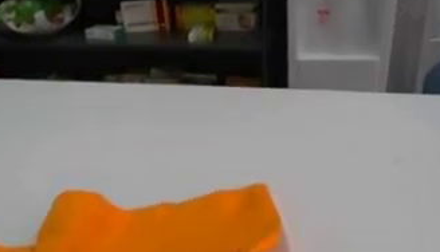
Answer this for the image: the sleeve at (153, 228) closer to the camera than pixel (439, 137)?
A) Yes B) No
A

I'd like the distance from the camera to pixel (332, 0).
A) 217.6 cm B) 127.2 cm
B

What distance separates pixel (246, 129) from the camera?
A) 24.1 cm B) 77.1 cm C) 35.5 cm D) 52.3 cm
C

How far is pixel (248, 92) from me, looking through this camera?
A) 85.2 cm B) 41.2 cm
B

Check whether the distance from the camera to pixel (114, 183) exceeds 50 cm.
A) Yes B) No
B

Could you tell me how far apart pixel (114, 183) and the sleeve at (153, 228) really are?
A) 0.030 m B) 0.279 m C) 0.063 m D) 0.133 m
C

